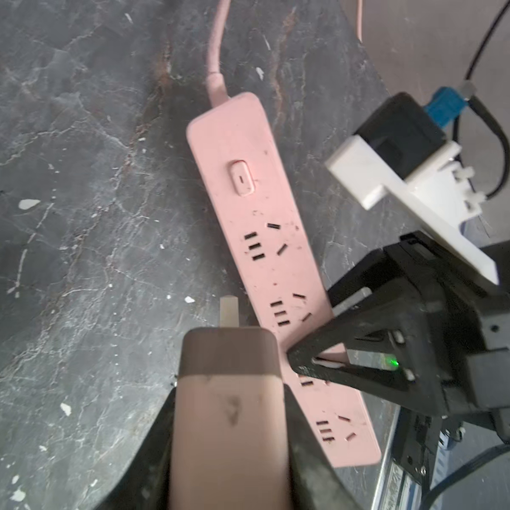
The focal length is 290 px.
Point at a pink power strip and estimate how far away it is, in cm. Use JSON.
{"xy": [229, 135], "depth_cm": 14.9}
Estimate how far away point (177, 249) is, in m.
0.190
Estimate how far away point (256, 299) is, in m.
0.170
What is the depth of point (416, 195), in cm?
13.2
